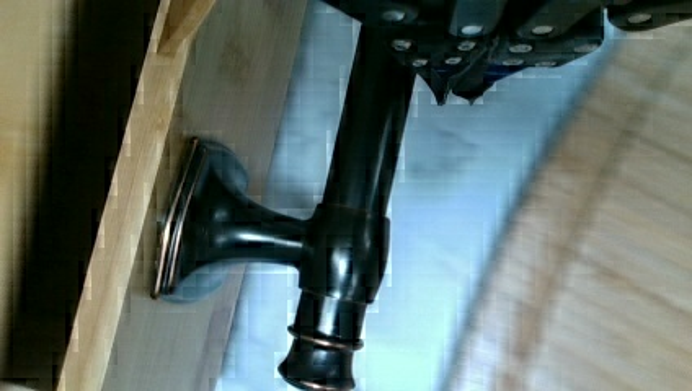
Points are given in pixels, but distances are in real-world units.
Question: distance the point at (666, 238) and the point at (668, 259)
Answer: 9 millimetres

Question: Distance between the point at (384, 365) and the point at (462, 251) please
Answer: 63 millimetres

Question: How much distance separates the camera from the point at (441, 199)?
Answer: 238 millimetres

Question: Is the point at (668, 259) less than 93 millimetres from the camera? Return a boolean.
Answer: false

